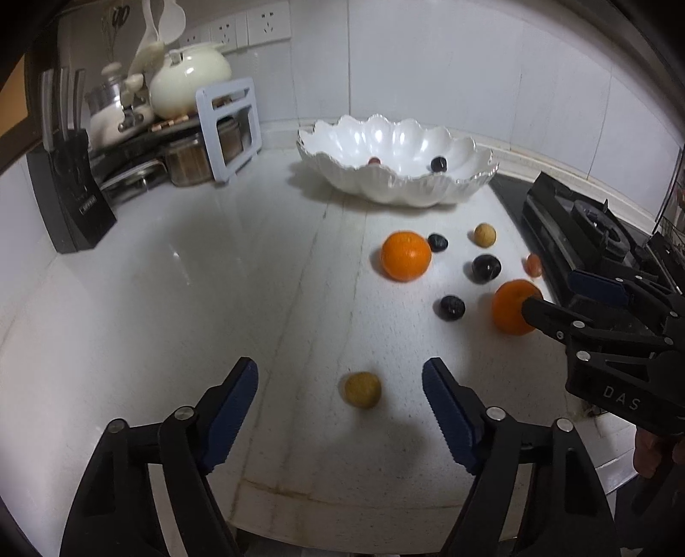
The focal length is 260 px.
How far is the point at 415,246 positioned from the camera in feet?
0.691

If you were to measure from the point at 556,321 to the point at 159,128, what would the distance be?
1.742ft

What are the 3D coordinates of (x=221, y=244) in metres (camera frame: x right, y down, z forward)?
(-0.133, -0.052, 0.274)

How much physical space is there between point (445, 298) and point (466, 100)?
43.5cm

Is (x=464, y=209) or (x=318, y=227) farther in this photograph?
(x=464, y=209)

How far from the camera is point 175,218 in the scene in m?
0.326

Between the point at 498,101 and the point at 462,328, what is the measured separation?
47.6 cm

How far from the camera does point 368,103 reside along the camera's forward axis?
0.411 metres

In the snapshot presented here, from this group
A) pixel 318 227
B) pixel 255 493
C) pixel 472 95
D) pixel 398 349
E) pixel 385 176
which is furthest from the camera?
pixel 472 95

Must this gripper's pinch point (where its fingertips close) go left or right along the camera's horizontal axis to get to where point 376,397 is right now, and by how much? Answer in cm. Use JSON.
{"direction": "right", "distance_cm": 2.3}

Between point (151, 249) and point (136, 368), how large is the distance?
0.589 feet

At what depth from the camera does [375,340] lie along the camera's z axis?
191 mm

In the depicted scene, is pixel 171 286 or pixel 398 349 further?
pixel 171 286

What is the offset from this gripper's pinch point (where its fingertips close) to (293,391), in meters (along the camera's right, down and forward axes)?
(-0.030, 0.033, 0.035)

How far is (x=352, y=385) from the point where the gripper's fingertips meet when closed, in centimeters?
3.0

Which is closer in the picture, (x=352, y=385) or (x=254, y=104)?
(x=352, y=385)

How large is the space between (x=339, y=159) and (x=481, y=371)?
355mm

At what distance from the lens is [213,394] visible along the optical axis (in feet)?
0.258

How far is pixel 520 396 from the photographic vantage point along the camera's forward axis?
5.95 inches

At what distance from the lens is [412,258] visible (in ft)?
0.682

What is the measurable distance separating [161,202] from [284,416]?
429 millimetres

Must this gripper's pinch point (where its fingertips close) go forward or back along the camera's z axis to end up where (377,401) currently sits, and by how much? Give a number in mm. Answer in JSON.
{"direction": "forward", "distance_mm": 23}

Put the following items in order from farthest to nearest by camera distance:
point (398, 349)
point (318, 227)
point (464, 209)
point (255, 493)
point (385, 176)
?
1. point (464, 209)
2. point (318, 227)
3. point (385, 176)
4. point (398, 349)
5. point (255, 493)

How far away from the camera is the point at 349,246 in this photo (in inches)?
10.38

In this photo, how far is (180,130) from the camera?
0.970ft

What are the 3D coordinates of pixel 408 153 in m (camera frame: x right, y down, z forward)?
(0.123, -0.245, 0.413)

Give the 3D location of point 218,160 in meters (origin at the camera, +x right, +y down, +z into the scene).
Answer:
(-0.186, -0.201, 0.338)
